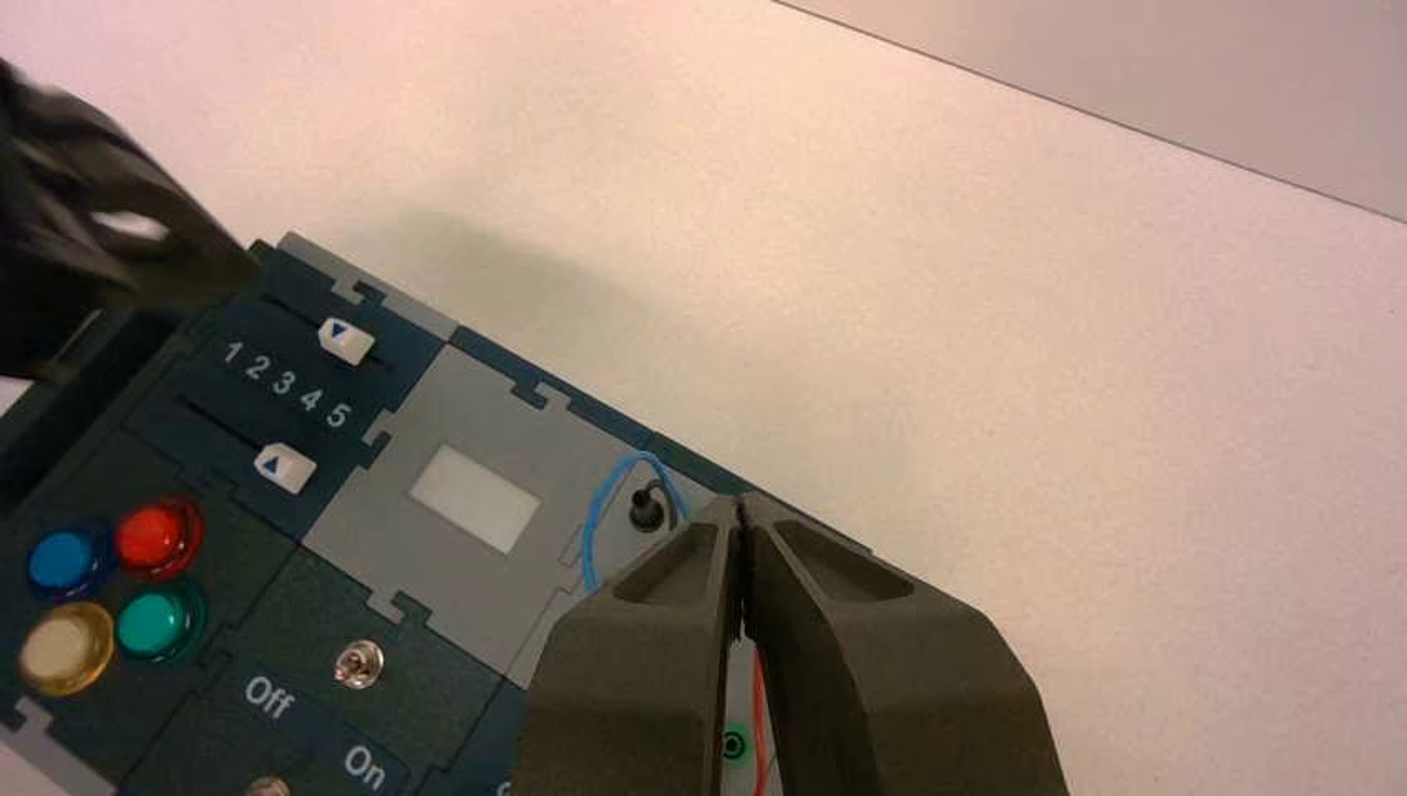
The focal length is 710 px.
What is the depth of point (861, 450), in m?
0.374
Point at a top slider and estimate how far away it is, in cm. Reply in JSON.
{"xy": [347, 340], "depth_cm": 29.6}
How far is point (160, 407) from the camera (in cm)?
29.5
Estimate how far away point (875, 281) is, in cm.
40.8
